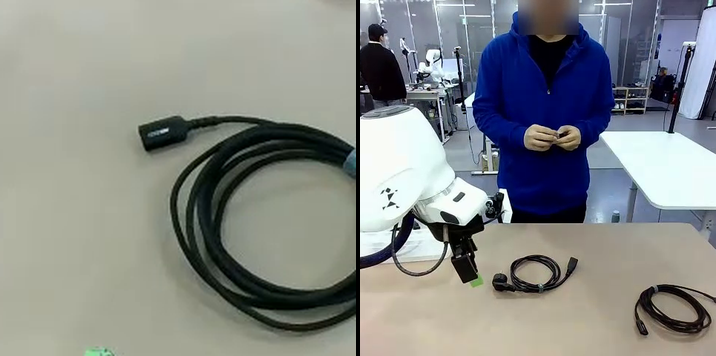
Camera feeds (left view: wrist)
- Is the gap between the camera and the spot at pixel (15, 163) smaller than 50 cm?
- Yes
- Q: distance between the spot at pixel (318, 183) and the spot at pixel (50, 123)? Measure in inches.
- 7.9 in or so.
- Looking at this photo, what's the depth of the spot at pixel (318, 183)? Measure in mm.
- Somewhere near 379 mm.
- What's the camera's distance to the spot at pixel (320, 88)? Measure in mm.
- Maybe 431 mm.
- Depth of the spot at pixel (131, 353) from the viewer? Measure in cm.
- Around 32.0 cm.
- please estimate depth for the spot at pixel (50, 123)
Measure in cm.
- That's 42.5 cm.
